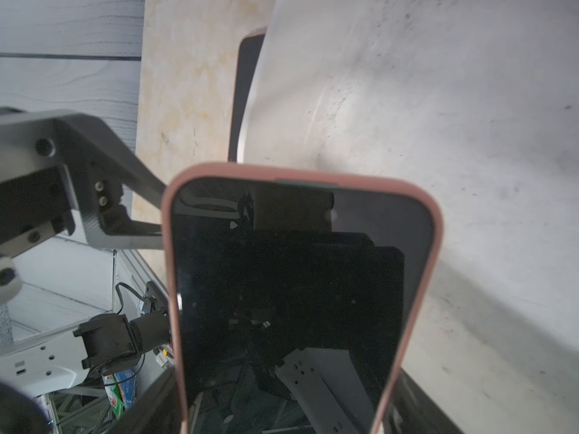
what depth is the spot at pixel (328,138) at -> about 9 in
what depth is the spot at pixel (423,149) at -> about 7 in
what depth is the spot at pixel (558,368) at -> about 6 in
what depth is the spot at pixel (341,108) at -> about 9 in
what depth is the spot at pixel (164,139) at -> about 17 in
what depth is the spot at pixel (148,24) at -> about 17 in
